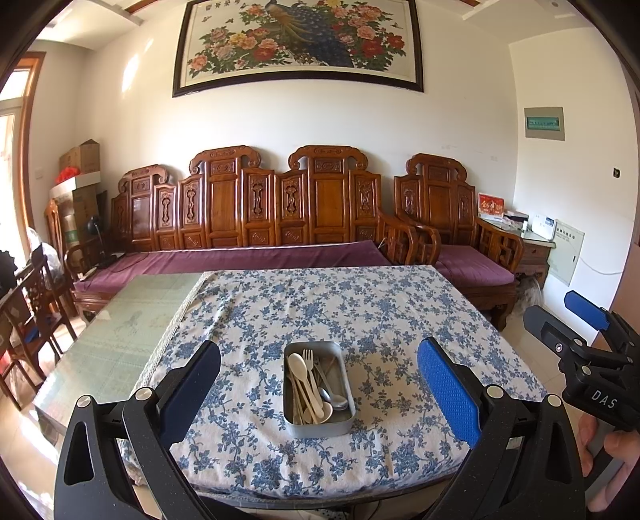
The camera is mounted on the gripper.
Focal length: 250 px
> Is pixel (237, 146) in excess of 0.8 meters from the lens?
Yes.
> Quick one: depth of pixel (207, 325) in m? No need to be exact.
0.6
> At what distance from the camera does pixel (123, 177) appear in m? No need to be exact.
1.4
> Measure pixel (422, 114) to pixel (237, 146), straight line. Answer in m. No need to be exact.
1.3
